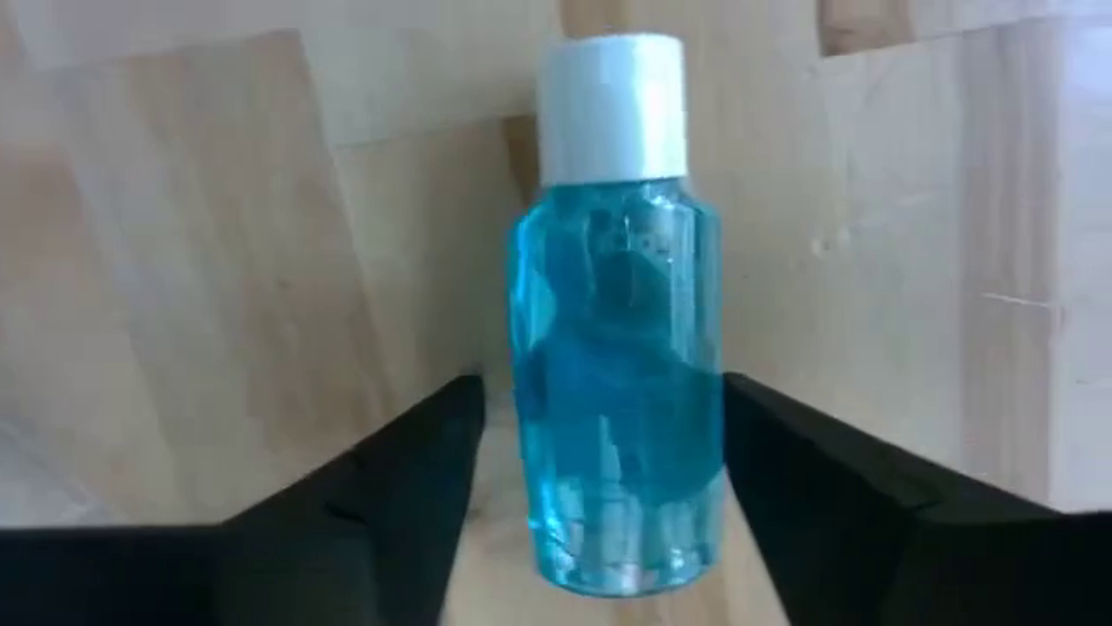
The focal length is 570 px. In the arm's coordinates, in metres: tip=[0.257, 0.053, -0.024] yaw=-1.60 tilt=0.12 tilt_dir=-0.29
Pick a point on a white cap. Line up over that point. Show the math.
White cap: at (612, 110)
Going straight down, the gripper lands at: (608, 403)
Offset right in the picture ~ -0.004 m
Offset up in the picture ~ 0.051 m
Picture right, in the arm's axes = (cos(yaw), sin(yaw)) = (cos(-1.60), sin(-1.60)) = (-0.029, -1.000)
Picture up, in the arm's axes = (-sin(yaw), cos(yaw)) = (1.000, -0.029)
Move = offset right * picture right + offset up * picture up = -0.004 * (-0.029, -1.000) + 0.051 * (1.000, -0.029) = (0.051, 0.003) m
New position = tip + move = (0.257, 0.053) + (0.051, 0.003) = (0.308, 0.056) m
Distance to move = sqrt(0.051**2 + 0.003**2) = 0.051 m
Lined up before moving (within 0.02 m)? 0.051 >= 0.02, so no
